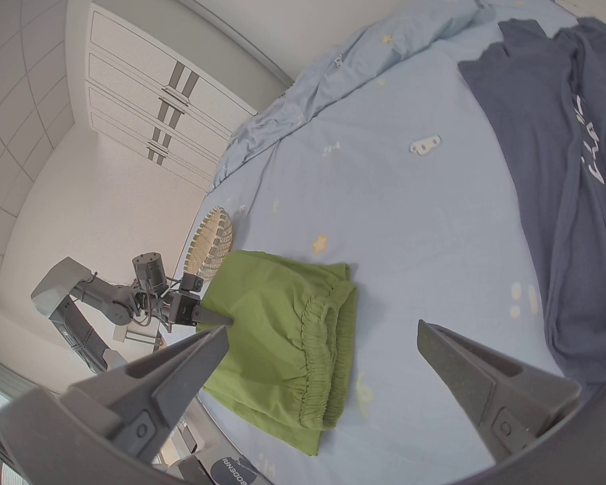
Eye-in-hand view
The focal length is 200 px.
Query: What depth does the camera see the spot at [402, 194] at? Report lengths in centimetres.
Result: The camera is 26.7 centimetres from the spot at [402, 194].
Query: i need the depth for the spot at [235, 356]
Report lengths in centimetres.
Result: I'd say 27.8 centimetres.
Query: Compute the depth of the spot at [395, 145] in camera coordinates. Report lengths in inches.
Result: 12.1 inches, roughly.
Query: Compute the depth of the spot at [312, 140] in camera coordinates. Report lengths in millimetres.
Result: Somewhere near 530 millimetres.
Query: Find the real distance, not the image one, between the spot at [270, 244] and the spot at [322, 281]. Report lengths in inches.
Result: Estimated: 8.6 inches.
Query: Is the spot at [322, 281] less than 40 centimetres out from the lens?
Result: Yes.
